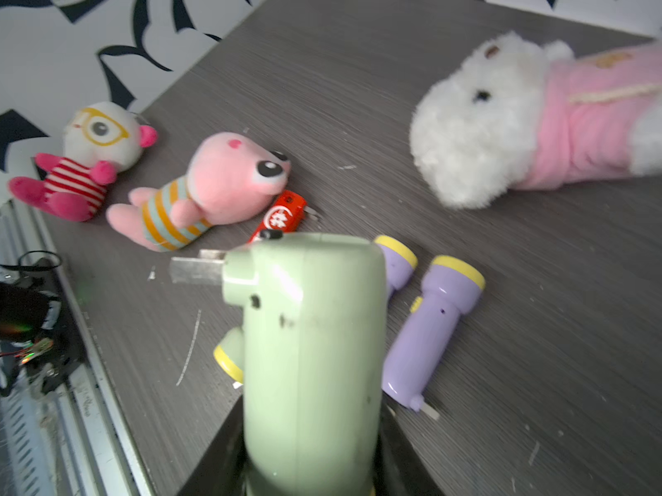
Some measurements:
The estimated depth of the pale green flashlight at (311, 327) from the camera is 6.2 centimeters.
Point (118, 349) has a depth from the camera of 32.9 centimeters.
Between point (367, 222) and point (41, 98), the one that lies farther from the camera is point (41, 98).
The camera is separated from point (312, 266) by 6.1 centimeters.
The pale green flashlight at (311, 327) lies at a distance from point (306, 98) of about 44.0 centimeters.
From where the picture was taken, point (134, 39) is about 51.1 centimeters away.
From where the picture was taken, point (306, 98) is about 43.3 centimeters away.
